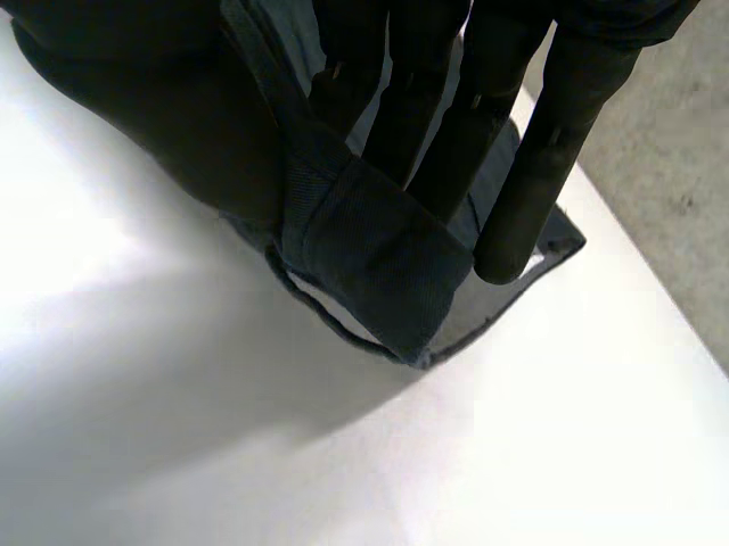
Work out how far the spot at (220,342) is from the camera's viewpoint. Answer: 17.5 cm.
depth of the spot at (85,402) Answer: 14.3 cm.
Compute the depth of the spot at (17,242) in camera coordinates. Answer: 15.3 cm.
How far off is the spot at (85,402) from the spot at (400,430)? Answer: 12.6 cm.
